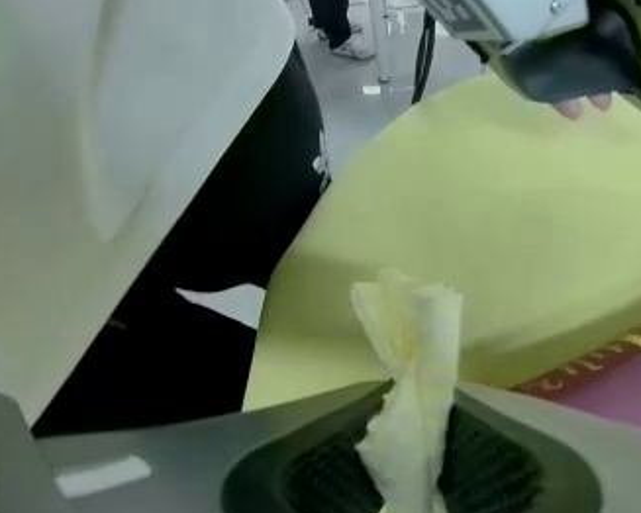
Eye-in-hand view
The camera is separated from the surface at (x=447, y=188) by 7.5 inches.
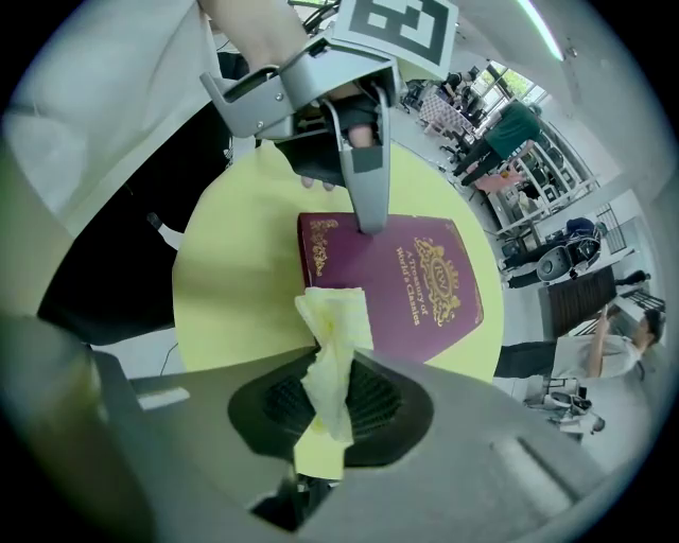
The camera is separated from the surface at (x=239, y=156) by 41.6 inches.
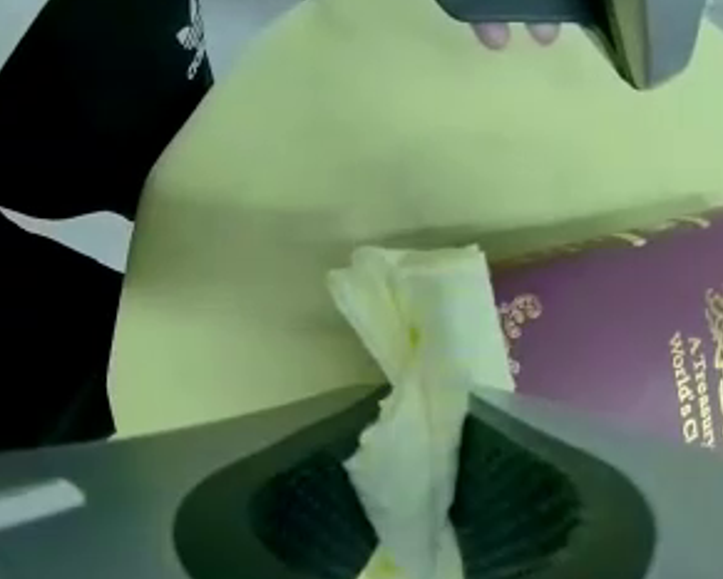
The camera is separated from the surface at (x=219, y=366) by 6.6 inches.
